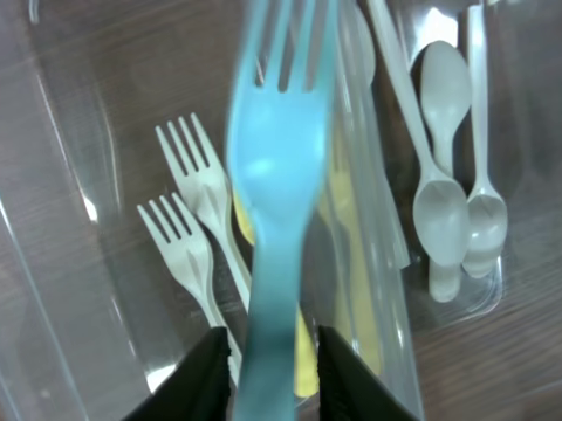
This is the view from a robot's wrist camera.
Does the extended centerline of the gripper come within 5 centimeters of the white plastic utensil at pixel (183, 243)?
[A] No [B] Yes
A

How much farther forward along the tool axis is the white plastic utensil at pixel (183, 243) than the fingertips?
[A] 5.8 centimeters [B] 17.2 centimeters [C] 8.4 centimeters [D] 12.0 centimeters
D

If the hand keeps moving straight where it points, how far until the fingertips are level with the white spoon at pixel (440, 205)?
[A] 8.2 centimeters [B] 4.6 centimeters [C] 2.6 centimeters [D] 14.7 centimeters
D

